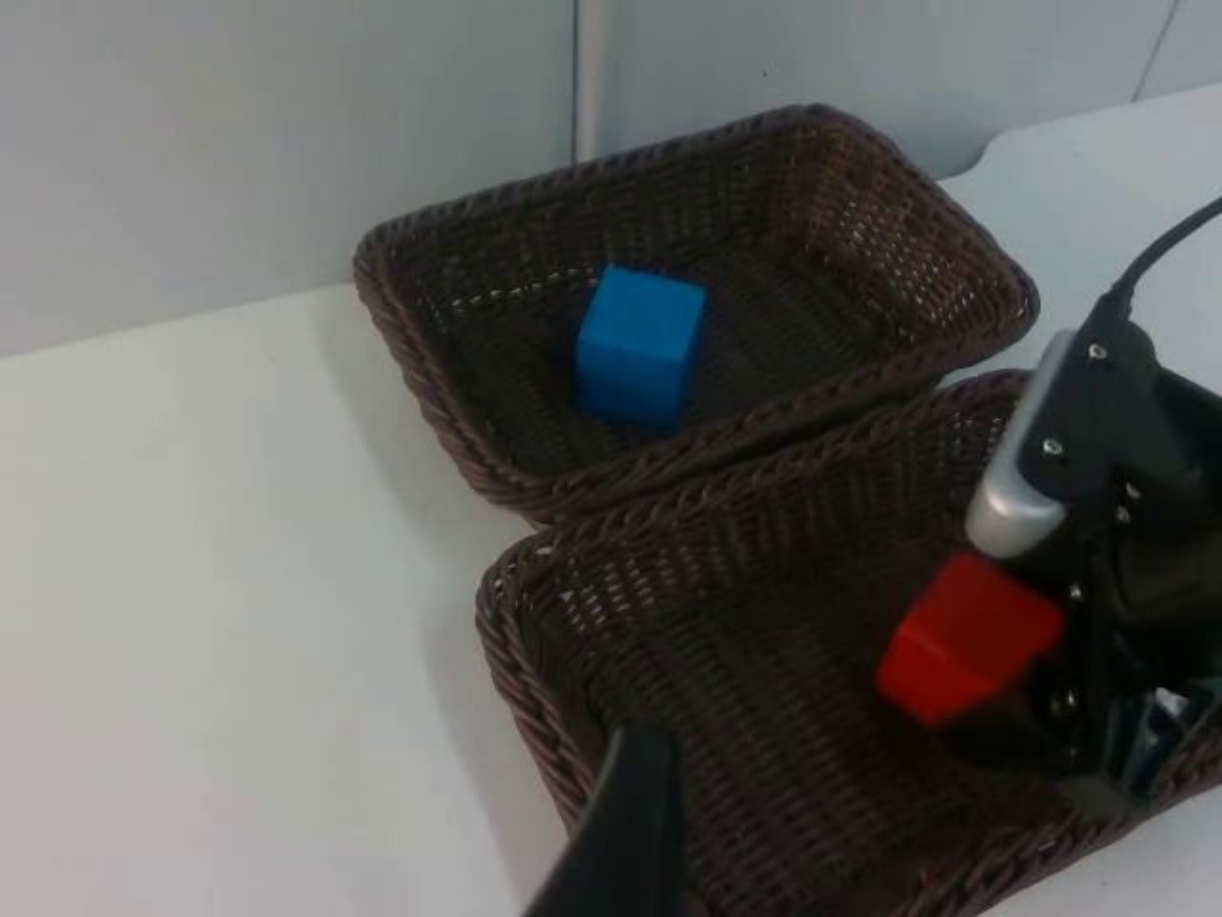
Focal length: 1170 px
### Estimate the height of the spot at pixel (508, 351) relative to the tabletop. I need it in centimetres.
1.5

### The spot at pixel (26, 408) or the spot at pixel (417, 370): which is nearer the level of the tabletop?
spot at pixel (26, 408)

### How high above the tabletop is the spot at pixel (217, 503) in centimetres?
0.0

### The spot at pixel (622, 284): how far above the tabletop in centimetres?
7.2

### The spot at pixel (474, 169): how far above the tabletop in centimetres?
5.7

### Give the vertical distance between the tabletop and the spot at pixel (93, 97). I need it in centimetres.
13.4

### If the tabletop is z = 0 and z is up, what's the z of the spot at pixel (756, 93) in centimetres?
6.9

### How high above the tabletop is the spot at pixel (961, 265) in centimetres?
6.0

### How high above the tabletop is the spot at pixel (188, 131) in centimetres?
10.9

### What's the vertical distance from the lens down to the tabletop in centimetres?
44.2

